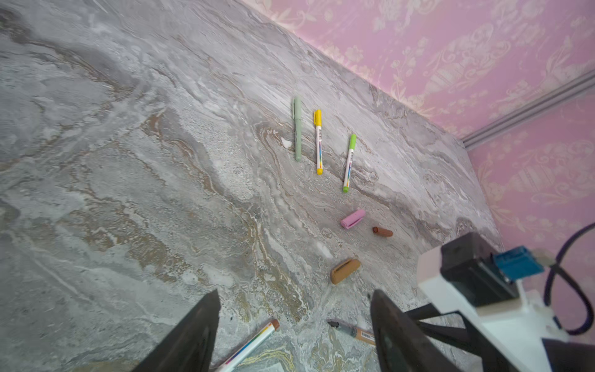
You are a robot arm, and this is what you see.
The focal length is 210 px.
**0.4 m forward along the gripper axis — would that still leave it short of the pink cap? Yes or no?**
No.

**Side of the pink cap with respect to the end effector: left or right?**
Right.

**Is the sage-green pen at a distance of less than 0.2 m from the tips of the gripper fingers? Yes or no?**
No.

